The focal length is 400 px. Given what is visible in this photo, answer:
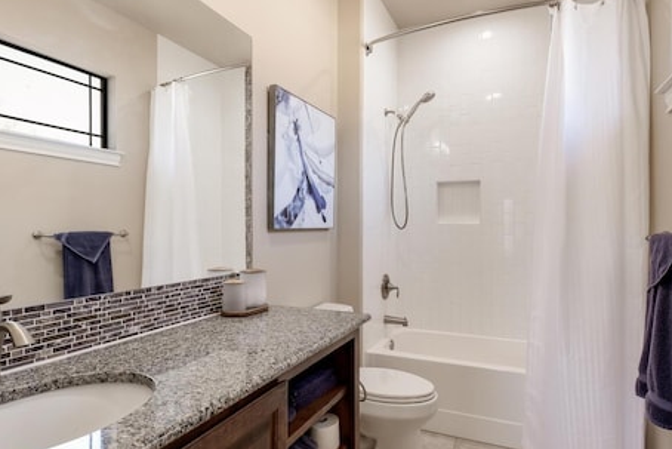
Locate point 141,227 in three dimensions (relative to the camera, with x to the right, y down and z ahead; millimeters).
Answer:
(-615, 10, 1255)

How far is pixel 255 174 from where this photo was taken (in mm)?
1758

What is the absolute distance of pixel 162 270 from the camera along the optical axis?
4.39 ft

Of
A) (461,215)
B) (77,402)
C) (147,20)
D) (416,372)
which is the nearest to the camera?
(77,402)

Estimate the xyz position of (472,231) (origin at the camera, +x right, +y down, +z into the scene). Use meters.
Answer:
(1.00, 0.06, 2.96)

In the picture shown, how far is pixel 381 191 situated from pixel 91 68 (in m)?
2.01

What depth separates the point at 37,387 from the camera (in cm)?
85

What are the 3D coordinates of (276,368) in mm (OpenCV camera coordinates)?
(-152, 363, 1002)

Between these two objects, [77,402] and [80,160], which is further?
[80,160]

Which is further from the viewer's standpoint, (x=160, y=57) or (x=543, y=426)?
(x=543, y=426)

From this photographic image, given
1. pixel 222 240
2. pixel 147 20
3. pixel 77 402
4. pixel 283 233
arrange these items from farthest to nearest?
1. pixel 283 233
2. pixel 222 240
3. pixel 147 20
4. pixel 77 402

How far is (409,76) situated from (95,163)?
2584 millimetres

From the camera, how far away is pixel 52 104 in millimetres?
1030

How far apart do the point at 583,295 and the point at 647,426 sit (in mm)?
657

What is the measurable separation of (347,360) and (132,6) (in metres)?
1.40

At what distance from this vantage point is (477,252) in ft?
9.63

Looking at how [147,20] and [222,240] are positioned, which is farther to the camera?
[222,240]

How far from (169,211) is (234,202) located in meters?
0.35

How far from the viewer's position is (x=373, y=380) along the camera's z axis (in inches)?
79.4

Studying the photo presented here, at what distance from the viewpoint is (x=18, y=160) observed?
0.95 m

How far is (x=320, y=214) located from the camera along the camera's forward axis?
2.23 m

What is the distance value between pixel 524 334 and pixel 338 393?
1870mm

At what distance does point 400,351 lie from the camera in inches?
109
